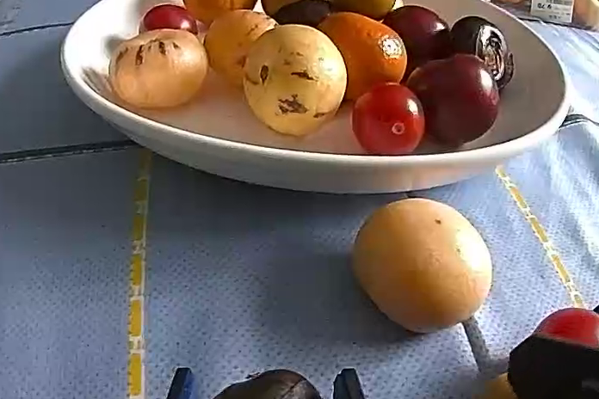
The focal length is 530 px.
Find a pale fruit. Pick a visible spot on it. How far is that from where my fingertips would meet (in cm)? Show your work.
Where the fingertips would meet: at (266, 388), depth ~ 13.1 cm
Pale fruit: at (420, 260), depth ~ 14.9 cm
Ahead = object depth - fingertip depth = 14.9 - 13.1 = 1.8 cm
Right of the fingertips ~ 4.4 cm
Down from the fingertips ~ -3.2 cm
Total distance = sqrt(ahead**2 + right**2 + down**2) = sqrt(1.8**2 + 4.4**2 + (-3.2)**2) = 5.7 cm
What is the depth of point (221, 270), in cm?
18.1
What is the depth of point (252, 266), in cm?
18.2
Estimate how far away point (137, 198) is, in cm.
20.5
